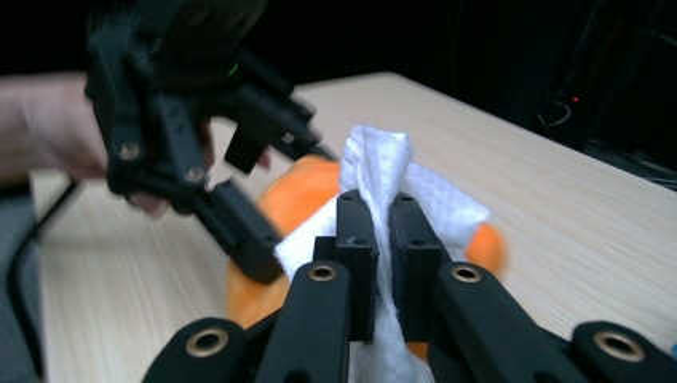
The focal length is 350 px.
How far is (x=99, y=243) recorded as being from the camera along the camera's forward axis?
289 millimetres

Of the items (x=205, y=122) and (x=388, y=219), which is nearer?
(x=388, y=219)

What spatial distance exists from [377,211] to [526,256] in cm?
27.0

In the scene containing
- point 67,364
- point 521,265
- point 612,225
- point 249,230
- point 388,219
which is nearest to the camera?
point 388,219

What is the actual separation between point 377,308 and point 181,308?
0.688ft

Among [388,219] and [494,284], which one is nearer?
[494,284]

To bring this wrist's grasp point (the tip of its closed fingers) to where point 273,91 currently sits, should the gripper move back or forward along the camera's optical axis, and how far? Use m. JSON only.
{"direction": "forward", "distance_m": 0.080}

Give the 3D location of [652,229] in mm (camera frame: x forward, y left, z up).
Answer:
(351, -320, -38)

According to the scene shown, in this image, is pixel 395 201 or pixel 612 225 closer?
pixel 395 201

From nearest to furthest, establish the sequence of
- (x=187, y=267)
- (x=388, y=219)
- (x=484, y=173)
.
(x=388, y=219)
(x=187, y=267)
(x=484, y=173)

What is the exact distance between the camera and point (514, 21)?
4.668ft

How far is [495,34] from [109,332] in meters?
1.682

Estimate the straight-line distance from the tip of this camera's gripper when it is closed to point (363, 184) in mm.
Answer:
15

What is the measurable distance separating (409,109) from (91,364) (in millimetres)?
514

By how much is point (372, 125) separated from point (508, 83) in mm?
1300

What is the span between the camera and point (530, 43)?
1429mm

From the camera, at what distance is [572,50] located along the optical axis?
161.0 cm

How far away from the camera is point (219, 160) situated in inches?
16.11

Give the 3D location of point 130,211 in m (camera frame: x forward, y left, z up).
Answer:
(0.325, 0.196, -0.019)

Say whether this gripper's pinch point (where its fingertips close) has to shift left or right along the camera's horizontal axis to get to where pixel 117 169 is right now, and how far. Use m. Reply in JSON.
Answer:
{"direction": "left", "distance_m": 0.078}

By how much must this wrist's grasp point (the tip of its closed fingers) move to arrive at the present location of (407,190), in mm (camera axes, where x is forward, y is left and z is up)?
(4, -15, 7)

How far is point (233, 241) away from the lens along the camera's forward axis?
129mm

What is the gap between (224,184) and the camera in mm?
134

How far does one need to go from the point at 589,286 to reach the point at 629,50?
137.5 cm

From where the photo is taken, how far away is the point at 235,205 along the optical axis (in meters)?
0.126

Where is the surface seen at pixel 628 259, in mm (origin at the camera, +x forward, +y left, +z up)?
(312, -263, -62)

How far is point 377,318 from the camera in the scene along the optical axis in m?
0.079
